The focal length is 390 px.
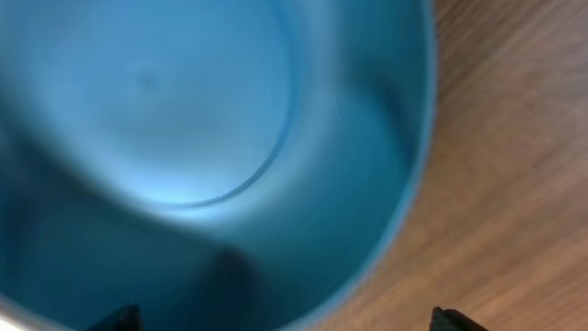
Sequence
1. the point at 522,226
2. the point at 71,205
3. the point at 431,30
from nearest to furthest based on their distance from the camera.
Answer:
1. the point at 431,30
2. the point at 522,226
3. the point at 71,205

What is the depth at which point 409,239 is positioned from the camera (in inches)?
6.62

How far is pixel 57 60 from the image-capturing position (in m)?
0.164

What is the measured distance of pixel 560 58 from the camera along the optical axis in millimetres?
132

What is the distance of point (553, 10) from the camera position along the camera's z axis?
0.419ft

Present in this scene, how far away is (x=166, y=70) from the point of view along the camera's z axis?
0.519 ft

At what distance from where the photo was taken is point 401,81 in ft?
0.466

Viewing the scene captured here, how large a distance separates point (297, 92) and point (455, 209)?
0.261 ft

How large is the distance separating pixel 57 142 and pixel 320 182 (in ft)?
0.394

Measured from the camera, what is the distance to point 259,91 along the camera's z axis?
155 millimetres

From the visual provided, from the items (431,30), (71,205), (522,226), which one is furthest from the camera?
(71,205)

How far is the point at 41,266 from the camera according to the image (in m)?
0.165

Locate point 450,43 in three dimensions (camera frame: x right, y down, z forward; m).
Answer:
(0.054, -0.042, 0.137)

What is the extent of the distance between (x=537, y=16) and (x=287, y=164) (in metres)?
0.102

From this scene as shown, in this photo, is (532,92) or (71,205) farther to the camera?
(71,205)

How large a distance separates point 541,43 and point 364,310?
0.437ft

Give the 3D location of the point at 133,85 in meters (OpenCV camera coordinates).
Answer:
(-0.066, -0.033, 0.163)

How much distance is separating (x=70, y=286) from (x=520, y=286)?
0.193 m

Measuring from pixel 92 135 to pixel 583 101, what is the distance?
19.5cm

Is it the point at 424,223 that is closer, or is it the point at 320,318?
the point at 424,223

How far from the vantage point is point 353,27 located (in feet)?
0.457

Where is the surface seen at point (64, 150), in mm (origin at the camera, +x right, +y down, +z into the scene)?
(-104, -7, 179)

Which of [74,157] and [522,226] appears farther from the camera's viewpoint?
[74,157]
